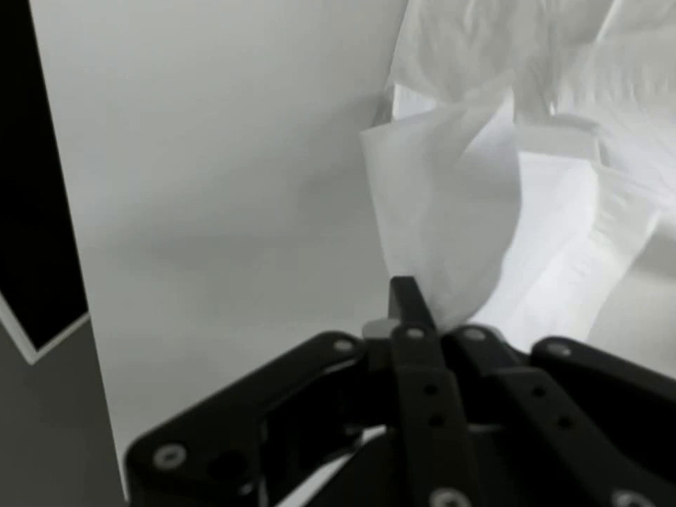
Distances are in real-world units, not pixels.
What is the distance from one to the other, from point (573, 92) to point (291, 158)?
183 millimetres

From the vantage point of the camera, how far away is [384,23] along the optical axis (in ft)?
1.026

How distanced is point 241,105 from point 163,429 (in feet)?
1.001

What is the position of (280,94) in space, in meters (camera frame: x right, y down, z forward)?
(-0.039, -0.108, 0.350)

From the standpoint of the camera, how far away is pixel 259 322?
0.444 metres

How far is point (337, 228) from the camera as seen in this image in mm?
383

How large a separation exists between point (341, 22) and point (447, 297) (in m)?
0.232

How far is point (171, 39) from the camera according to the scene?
1.162 ft

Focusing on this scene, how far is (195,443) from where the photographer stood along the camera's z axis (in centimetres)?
8.8

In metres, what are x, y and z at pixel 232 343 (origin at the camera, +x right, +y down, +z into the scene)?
(-0.096, 0.082, 0.465)

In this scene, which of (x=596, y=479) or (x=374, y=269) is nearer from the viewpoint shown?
(x=596, y=479)

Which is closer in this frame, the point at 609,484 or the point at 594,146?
the point at 609,484

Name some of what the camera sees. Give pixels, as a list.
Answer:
- held tissue (443, 189)

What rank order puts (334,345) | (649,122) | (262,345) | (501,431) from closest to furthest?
(501,431) → (334,345) → (649,122) → (262,345)

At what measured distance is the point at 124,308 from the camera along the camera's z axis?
488 millimetres

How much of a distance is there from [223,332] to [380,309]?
151 mm

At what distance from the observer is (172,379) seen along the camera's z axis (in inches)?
20.11

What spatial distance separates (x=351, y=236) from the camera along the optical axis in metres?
0.383
